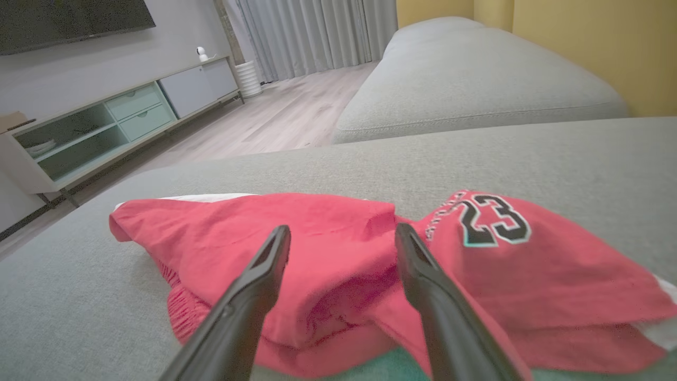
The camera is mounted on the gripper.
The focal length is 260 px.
What's the straight distance from the spot at pixel (x=249, y=236) over to the spot at pixel (x=174, y=325)? [centimeters] Number only.
6.8
Does the spot at pixel (x=174, y=325) appear closer to the camera than the spot at pixel (x=46, y=155) in this picture? (yes/no)
Yes
For this image, determine the depth of the spot at pixel (x=376, y=338). [centimeters] Number only.
13.1
So how much further back is the spot at pixel (x=556, y=99) than the spot at pixel (x=249, y=236), then? [centimeters] Number only.
24.8
Let me know the depth of the spot at pixel (x=202, y=259). [centimeters] Number only.
17.3
I'd like to know the distance between the spot at pixel (x=184, y=37) and the spot at pixel (x=202, y=259). [centimeters] Number only.
328.2
Tell me how far into the scene the spot at pixel (x=184, y=37) sits, measured from the camera. [centimeters] Number only.
252.9
